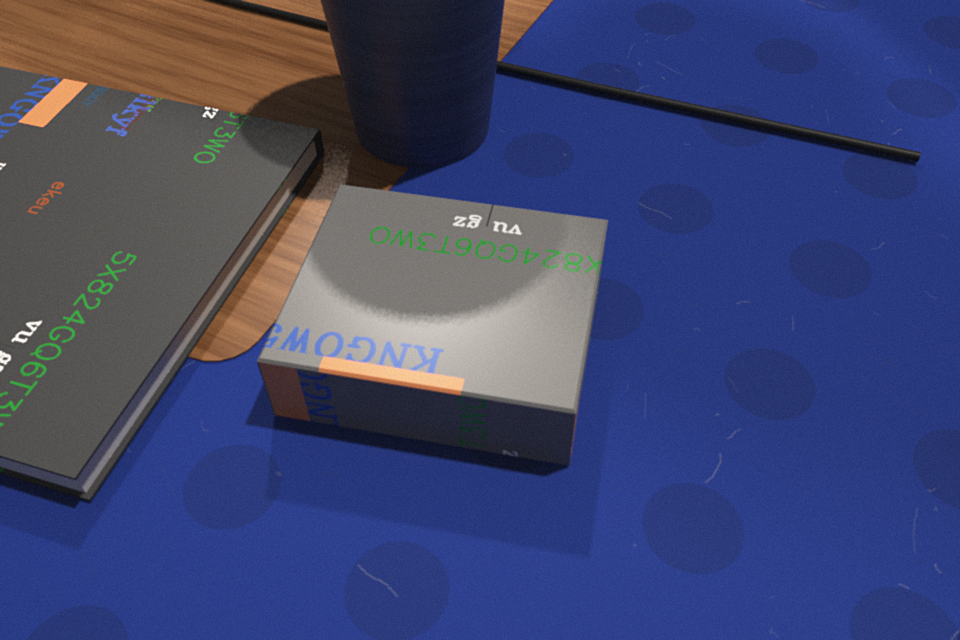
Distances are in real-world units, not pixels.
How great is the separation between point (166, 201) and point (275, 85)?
0.086 m

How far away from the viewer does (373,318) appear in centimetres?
24.4

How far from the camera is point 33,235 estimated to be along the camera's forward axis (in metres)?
0.286

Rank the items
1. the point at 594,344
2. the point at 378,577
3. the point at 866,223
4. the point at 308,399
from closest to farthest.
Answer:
the point at 378,577
the point at 308,399
the point at 594,344
the point at 866,223

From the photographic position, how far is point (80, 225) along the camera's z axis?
11.37 inches

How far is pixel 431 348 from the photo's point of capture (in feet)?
0.778

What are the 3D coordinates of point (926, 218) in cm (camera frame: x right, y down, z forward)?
(15.3, -3.5, 30.6)

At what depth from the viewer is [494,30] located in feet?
0.970

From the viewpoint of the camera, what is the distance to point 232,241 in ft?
0.930

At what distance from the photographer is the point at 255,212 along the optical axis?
0.958 feet

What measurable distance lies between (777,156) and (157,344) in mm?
224

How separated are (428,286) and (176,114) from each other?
13.9 centimetres

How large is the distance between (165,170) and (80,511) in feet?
0.406

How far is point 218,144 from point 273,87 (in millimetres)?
53

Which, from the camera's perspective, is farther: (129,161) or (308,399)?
(129,161)

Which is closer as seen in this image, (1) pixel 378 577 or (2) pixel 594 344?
(1) pixel 378 577

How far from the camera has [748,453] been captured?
24.6cm

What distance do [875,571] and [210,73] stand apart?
300 mm

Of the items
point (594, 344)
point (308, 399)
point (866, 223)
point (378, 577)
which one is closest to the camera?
point (378, 577)

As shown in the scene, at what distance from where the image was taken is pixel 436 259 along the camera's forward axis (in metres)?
0.259

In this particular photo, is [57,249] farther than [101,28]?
No

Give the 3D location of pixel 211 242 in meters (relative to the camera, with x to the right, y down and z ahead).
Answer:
(-0.085, -0.025, 0.283)

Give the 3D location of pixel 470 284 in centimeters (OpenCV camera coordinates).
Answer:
(-0.3, -1.0, 25.2)
